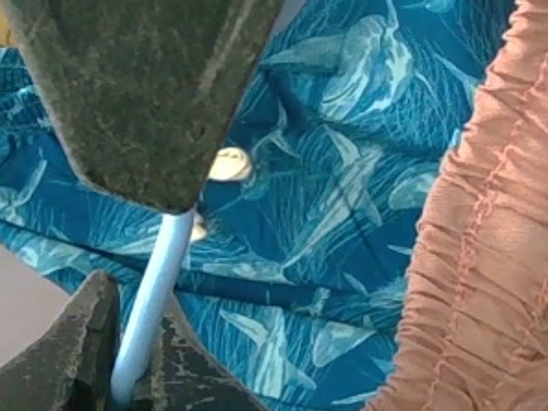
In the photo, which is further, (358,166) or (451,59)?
(358,166)

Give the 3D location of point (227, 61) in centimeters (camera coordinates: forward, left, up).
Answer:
(7.6, 0.5, 1.4)

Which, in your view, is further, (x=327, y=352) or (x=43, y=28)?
(x=327, y=352)

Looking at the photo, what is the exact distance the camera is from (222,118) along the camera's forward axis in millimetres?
78

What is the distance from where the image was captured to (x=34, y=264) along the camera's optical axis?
50.9 centimetres

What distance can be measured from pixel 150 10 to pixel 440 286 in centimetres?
9.8

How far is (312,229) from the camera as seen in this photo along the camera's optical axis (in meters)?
0.489

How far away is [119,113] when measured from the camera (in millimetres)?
75

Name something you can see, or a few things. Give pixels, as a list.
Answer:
- hanger (157, 275)

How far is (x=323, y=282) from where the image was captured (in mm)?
492

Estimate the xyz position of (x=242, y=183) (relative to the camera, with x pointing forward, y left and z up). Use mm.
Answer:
(468, 20, 13)

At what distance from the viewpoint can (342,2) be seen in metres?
0.415

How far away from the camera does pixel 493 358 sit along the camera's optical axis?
16.1 centimetres

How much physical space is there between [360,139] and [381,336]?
0.122 m

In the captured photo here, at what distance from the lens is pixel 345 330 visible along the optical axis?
19.84 inches

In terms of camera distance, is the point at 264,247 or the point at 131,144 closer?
the point at 131,144

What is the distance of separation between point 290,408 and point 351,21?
0.237 meters
